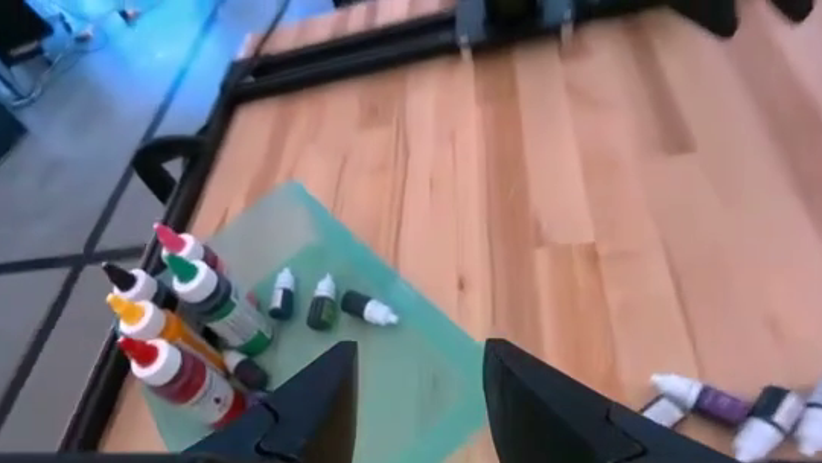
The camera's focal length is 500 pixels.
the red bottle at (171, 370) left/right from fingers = Left 14 cm
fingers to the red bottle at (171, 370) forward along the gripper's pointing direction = 17 cm
